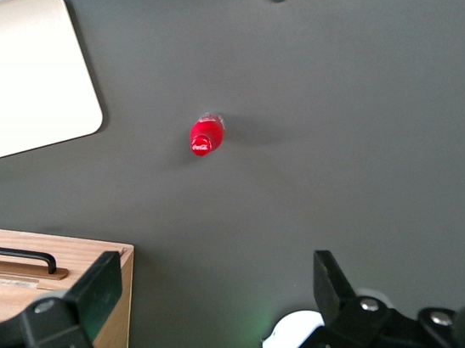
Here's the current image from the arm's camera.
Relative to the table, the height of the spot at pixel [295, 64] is 0.0 centimetres.
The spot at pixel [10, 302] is 19.1 centimetres above the table.
